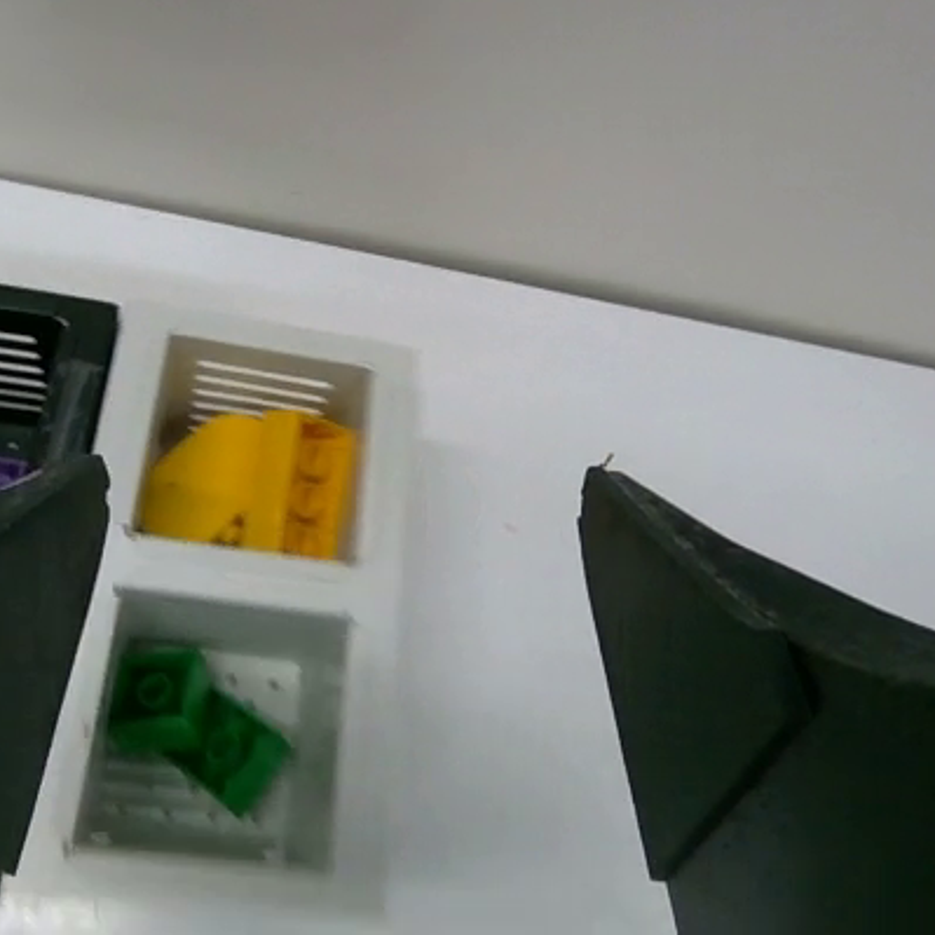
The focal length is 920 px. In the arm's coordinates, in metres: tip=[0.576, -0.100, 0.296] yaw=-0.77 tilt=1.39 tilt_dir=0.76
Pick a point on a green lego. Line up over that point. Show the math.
Green lego: at (158, 699)
Going straight down, the gripper lands at: (224, 712)
Gap right in the image ~ -0.025 m
Gap up in the image ~ 0.003 m
Image right, in the arm's axes = (cos(yaw), sin(yaw)) = (cos(-0.77), sin(-0.77)) = (0.718, -0.696)
Image up, in the arm's axes = (-sin(yaw), cos(yaw)) = (0.696, 0.718)
Move = gap right * image right + gap up * image up = -0.025 * (0.718, -0.696) + 0.003 * (0.696, 0.718) = (-0.016, 0.020) m
New position = tip + move = (0.576, -0.100) + (-0.016, 0.020) = (0.560, -0.080) m
Distance to move = sqrt((-0.016)**2 + 0.020**2) = 0.026 m
Already lined up (within 0.02 m)? 0.026 >= 0.02, so no
